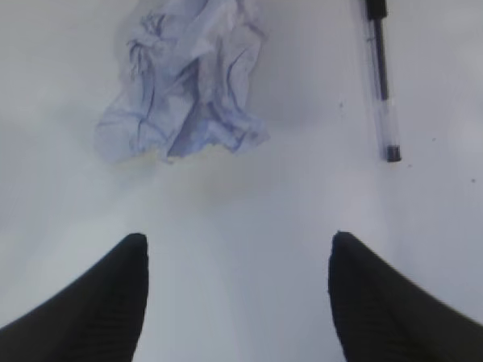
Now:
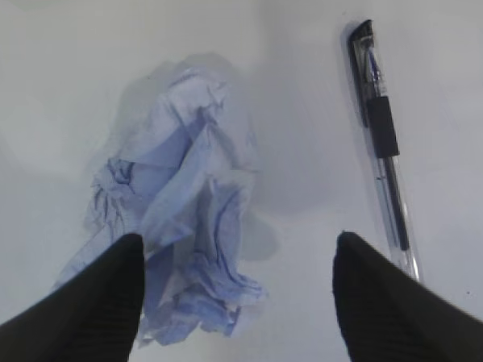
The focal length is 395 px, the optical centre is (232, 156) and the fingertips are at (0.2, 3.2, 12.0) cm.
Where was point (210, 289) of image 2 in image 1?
[221, 115]
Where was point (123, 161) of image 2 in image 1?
[155, 16]
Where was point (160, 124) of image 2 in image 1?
out of view
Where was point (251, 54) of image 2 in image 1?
out of view
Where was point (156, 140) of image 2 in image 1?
out of view
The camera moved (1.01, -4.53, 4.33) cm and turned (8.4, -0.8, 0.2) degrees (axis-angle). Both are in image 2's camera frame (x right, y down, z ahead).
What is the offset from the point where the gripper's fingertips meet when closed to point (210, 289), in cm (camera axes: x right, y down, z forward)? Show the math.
Same point in image 1: (221, 115)
Lens distortion: small
Without the rotation = (221, 115) rotated by (-8.4, 0.8, -0.2) degrees = (227, 173)
Shift in y = 173 - 289 = -116 px
Pixels from centre = 173 - 156 = 17 px
Depth = (focal length * move down - pixels from centre * move ahead) / shift = (395 * (-4.53) - 17 * 4.33) / (-116) = (-1789.35 - 73.61) / (-116) = -1862.96 / (-116) = 16.1 cm
Right of the camera = (x - centre x) * depth / focal length = (210 - 232) * 16.1 / 395 = -0.9 cm
Down from the camera = (y - centre y) * depth / focal length = (289 - 156) * 16.1 / 395 = 5.4 cm
Offset = (right, down, depth) - fingertips = (-0.9, 5.4, 16.1) - (0.2, 3.2, 12.0) = (-1.1, 2.2, 4.1) cm
Would the fingertips close on that exact spot? no
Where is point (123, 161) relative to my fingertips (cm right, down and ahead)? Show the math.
Same point in image 1: (155, 16)
Lens distortion: small
Without the rotation = (155, 16) rotated by (-8.4, 0.8, -0.2) degrees = (163, 79)
Shift in y = 79 - 161 = -82 px
Pixels from centre = 79 - 156 = -77 px
Depth = (focal length * move down - pixels from centre * move ahead) / shift = (395 * (-4.53) - (-77) * 4.33) / (-82) = (-1789.35 - (-333.41)) / (-82) = -1455.94 / (-82) = 17.8 cm
Right of the camera = (x - centre x) * depth / focal length = (123 - 232) * 17.8 / 395 = -4.9 cm
Down from the camera = (y - centre y) * depth / focal length = (161 - 156) * 17.8 / 395 = 0.2 cm
Offset = (right, down, depth) - fingertips = (-4.9, 0.2, 17.8) - (0.2, 3.2, 12.0) = (-5.1, -3.0, 5.8) cm
Would the fingertips close on that exact spot? no
